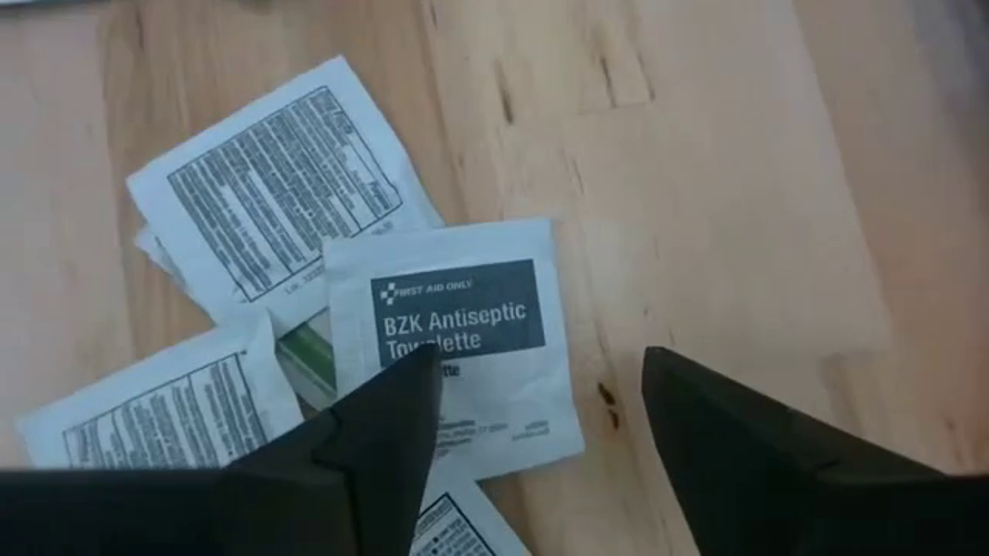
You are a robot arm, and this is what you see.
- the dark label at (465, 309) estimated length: 3.7 cm
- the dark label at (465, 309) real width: 2.0 cm
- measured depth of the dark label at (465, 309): 11.6 cm
